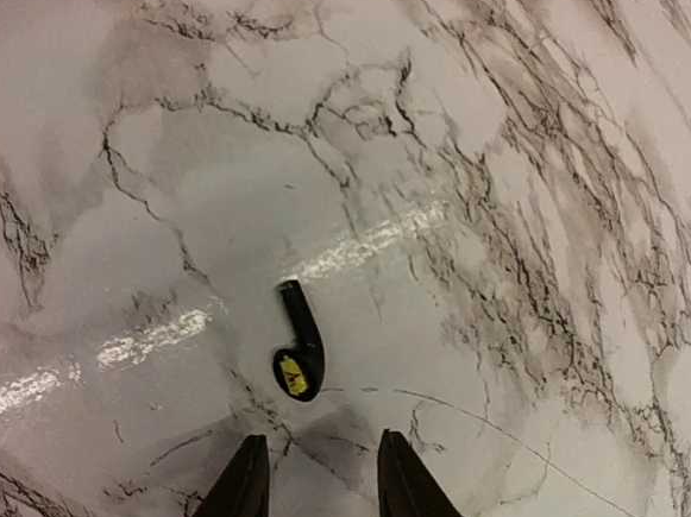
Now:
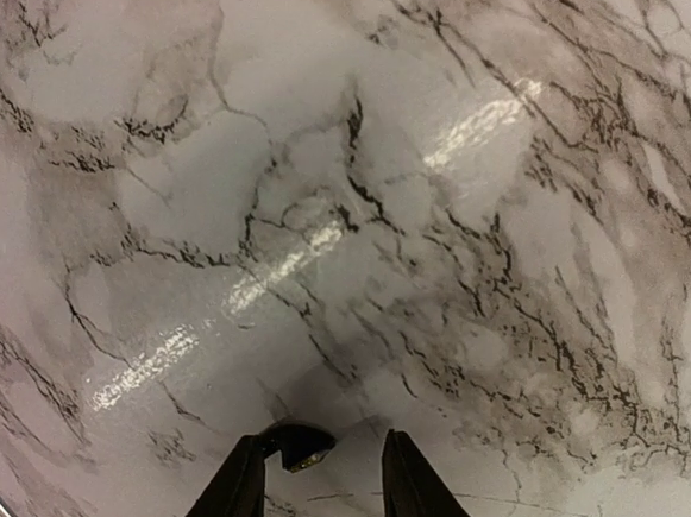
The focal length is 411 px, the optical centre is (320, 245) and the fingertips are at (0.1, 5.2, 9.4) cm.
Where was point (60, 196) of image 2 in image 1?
[144, 47]
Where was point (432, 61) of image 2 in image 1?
[455, 57]
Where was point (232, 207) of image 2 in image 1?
[308, 94]
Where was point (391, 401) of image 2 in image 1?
[397, 279]
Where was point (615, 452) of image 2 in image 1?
[559, 380]
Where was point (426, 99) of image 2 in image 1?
[449, 75]
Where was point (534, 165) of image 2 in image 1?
[507, 133]
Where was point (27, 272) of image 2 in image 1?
[65, 102]
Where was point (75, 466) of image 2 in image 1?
[0, 344]
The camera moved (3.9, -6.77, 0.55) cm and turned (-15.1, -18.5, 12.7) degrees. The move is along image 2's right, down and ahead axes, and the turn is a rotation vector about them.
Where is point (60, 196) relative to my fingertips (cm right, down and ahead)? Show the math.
Match in image 1: (144, 47)
Lens distortion: large, but it has little effect on this depth
Without the rotation = (144, 47) rotated by (15.1, 18.5, -12.7) degrees = (218, -43)
Disparity in y = -43 - 196 = -239 px
Pixels from centre = -43 - 245 = -288 px
Depth = (focal length * move down - pixels from centre * move ahead) / disparity = (411 * (-6.77) - (-288) * 0.55) / (-239) = (-2782.47 - (-158.4)) / (-239) = -2624.07 / (-239) = 11.0 cm
Right of the camera ~ -8.1 cm
Down from the camera ~ -1.5 cm
From the fingertips = (right, down, depth) - fingertips = (-8.1, -1.5, 11.0) - (0.1, 5.2, 9.4) = (-8.2, -6.7, 1.6) cm
Would the fingertips close on that exact spot? no
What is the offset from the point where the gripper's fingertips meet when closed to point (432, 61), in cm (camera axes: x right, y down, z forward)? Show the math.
Match in image 1: (455, 57)
Lens distortion: too large to triangulate
Depth ~ 8.1 cm
Right of the camera ~ 2.4 cm
Down from the camera ~ -4.0 cm
From the fingertips = (right, down, depth) - fingertips = (2.4, -4.0, 8.1) - (0.1, 5.2, 9.4) = (2.3, -9.2, -1.3) cm
Would the fingertips close on that exact spot? no
